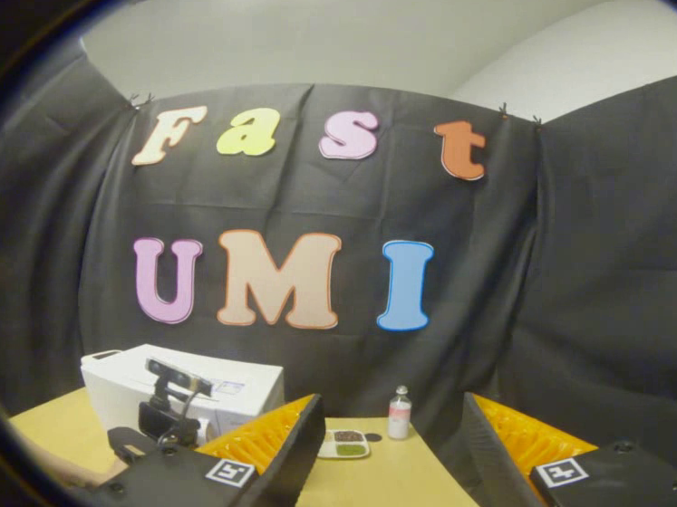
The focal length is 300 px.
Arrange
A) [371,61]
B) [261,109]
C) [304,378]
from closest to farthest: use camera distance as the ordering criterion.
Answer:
[304,378] < [261,109] < [371,61]

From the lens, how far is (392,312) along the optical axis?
0.897 m

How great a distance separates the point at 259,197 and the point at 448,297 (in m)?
0.742

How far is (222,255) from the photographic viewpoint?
2.969ft

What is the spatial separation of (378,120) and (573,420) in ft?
4.515

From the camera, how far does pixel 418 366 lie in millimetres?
874

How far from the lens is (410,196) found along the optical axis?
951mm

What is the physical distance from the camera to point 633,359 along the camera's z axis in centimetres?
37.5

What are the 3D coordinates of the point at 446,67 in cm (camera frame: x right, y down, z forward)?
(85.2, -200.9, 201.6)

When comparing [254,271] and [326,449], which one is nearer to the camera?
[326,449]

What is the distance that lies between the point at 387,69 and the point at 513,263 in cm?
236.5

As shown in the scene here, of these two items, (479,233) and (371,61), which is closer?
(479,233)

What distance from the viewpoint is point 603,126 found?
585 millimetres

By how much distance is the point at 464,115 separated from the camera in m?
1.016

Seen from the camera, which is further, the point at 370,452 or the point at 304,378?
the point at 304,378

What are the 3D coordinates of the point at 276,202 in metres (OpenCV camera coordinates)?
(-0.213, -0.196, 0.951)

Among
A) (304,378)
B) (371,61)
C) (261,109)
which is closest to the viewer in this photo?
(304,378)

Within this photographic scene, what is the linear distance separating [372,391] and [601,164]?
118.4 centimetres

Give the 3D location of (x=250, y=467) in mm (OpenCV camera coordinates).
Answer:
(-37, 82, 71)

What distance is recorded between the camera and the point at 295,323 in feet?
2.907

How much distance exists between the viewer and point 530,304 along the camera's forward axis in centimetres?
81.6

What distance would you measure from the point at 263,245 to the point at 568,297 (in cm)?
98.7

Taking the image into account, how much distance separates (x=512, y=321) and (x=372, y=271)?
55.8 cm
